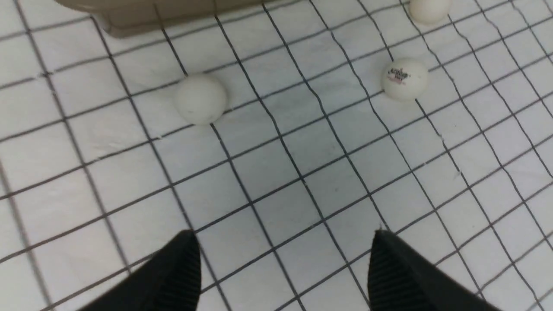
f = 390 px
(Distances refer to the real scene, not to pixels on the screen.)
Going straight from the spot at pixel (267, 294) to the spot at pixel (223, 48) covers 22 cm.
The estimated depth of the spot at pixel (350, 227) from the camera is 33 cm.
Of the spot at pixel (461, 65) and the spot at pixel (47, 48), the one in front from the camera's view is the spot at pixel (47, 48).
The nearer to the camera, of the spot at pixel (274, 274) and the spot at pixel (244, 27), is the spot at pixel (274, 274).
Of the spot at pixel (223, 48) and the spot at pixel (267, 294), nearest the camera position is the spot at pixel (267, 294).
The distance of the spot at pixel (461, 65) from the spot at pixel (274, 274) is about 31 cm.
Straight-line distance, the spot at pixel (47, 48) to the spot at pixel (350, 227): 29 cm.
